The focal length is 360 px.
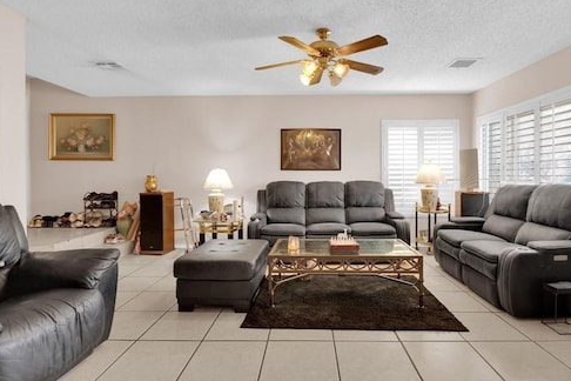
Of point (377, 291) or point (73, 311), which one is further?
point (377, 291)

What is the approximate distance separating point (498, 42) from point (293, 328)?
11.4 ft

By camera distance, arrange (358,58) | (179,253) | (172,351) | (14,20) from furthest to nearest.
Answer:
(179,253) > (358,58) > (14,20) > (172,351)

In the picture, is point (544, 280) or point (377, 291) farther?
point (377, 291)

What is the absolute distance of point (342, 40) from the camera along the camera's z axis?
3.56 meters

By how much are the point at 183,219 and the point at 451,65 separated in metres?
4.49

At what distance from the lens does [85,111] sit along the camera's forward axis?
6.29 m

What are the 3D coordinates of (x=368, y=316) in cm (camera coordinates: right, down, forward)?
(69, 104, 296)

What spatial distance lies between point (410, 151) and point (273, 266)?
375cm

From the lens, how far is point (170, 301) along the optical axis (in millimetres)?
3479

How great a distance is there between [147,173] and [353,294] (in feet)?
14.1

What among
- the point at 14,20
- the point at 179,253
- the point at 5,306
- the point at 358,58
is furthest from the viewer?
the point at 179,253

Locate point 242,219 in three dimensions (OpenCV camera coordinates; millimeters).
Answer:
(-663, 448, 5696)

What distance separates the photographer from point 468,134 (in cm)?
592

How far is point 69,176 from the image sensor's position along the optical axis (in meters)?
6.32

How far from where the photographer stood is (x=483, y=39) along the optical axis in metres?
3.50

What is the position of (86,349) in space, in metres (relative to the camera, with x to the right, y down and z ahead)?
(-1.22, 0.98, 2.31)

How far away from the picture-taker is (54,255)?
255 cm

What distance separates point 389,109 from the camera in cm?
598

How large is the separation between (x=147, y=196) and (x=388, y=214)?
3.64 metres

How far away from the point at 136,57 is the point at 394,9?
116 inches

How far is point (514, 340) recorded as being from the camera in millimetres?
2501

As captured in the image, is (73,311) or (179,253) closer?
(73,311)
